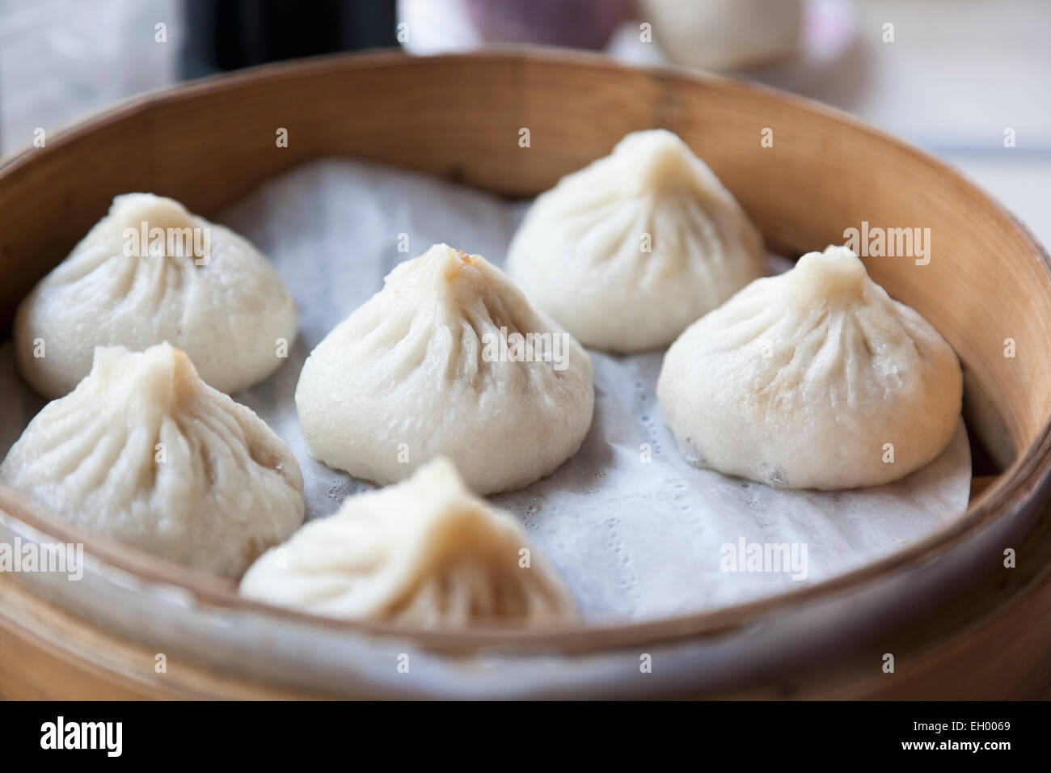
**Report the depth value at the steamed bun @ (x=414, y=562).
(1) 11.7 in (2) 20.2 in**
1

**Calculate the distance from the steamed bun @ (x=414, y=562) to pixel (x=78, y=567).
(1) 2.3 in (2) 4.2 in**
1

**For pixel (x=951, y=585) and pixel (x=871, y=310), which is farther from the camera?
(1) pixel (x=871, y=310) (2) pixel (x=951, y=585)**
1

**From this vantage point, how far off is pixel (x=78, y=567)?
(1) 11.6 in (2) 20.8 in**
1

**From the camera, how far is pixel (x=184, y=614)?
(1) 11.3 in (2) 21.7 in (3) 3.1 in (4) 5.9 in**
1

